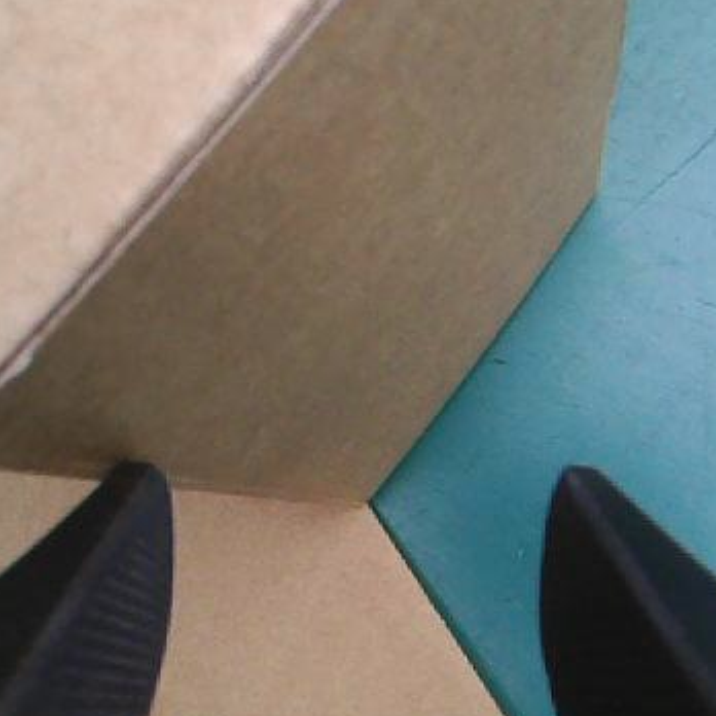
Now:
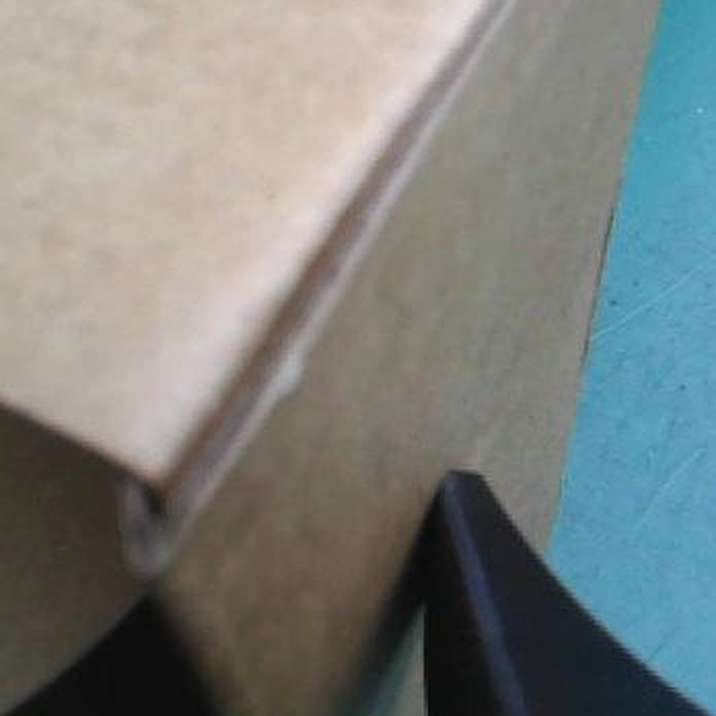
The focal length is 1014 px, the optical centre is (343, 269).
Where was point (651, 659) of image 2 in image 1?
out of view
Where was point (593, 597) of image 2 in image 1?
[693, 47]
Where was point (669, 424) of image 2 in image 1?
out of view
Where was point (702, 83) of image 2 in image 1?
out of view
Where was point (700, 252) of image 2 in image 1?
out of view
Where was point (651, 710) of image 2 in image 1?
on the gripper
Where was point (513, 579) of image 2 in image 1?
on the gripper
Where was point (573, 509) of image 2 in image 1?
out of view
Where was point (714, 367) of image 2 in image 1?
out of view
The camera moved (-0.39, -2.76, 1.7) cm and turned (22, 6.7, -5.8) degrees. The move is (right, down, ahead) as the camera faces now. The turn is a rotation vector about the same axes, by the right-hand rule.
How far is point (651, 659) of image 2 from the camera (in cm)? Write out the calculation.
Match in image 1: out of view, so can't triangulate
Depth by eye: about 24.9 cm
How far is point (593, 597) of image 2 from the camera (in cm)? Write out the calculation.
Match in image 1: (693, 47)
Lens distortion: small
Without the rotation = (693, 47) rotated by (-22, -6.7, 5.8) degrees = (563, 472)
Disparity in y = 472 - 597 = -125 px
Pixels from centre = 472 - 269 = 203 px
Depth = (focal length * move down - pixels from centre * move ahead) / disparity = (1014 * (-2.76) - 203 * 1.7) / (-125) = (-2798.64 - 345.1) / (-125) = -3143.74 / (-125) = 25.1 cm
